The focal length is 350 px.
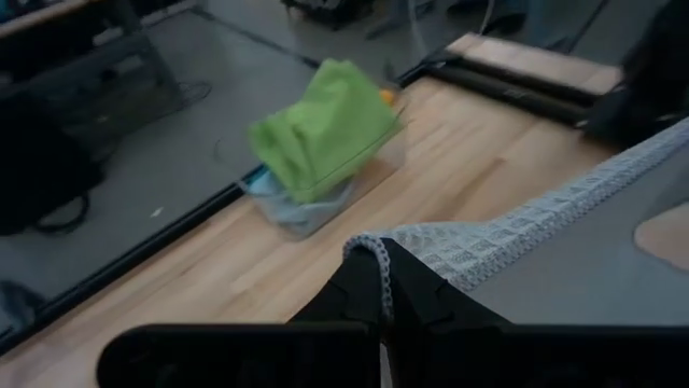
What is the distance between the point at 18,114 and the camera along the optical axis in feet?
6.226

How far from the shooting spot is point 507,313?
364 mm

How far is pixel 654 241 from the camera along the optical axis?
0.386 meters

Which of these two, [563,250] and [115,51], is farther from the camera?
[115,51]

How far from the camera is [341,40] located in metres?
2.898

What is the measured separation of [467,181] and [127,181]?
89.03 inches

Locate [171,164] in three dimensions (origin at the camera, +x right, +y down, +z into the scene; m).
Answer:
(-1.105, -0.208, 2.191)

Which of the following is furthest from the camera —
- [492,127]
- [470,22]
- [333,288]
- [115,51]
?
[470,22]

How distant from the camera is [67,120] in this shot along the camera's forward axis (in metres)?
2.712

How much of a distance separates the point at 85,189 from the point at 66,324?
2193 millimetres

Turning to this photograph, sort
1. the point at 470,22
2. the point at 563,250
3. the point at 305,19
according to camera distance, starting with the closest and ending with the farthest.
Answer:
the point at 563,250 < the point at 470,22 < the point at 305,19

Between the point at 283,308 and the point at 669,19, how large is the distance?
0.531m

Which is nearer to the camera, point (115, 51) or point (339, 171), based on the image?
point (339, 171)

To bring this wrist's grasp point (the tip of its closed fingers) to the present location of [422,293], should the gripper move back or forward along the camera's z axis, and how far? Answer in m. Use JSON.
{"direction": "back", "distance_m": 0.040}

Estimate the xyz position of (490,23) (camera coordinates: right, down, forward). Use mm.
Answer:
(1009, -1222, 2430)

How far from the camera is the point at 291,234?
1.605ft

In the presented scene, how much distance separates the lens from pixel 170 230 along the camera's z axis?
519 millimetres

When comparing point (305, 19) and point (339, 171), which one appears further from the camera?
point (305, 19)

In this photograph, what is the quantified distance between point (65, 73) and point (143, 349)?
3.009 metres

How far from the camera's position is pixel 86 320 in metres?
0.453

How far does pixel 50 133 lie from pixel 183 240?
2163 mm

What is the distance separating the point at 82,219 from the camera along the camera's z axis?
1997 mm

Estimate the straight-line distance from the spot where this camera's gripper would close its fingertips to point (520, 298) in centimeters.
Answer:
33.0

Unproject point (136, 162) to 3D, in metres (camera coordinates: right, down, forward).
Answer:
(-1.388, -0.231, 2.281)

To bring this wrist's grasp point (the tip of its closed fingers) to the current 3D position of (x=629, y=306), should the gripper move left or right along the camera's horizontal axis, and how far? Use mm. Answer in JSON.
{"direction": "right", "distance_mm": 274}

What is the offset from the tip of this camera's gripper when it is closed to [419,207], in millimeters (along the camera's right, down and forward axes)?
(90, -5, 371)

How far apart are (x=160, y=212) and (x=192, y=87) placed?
4.524 feet
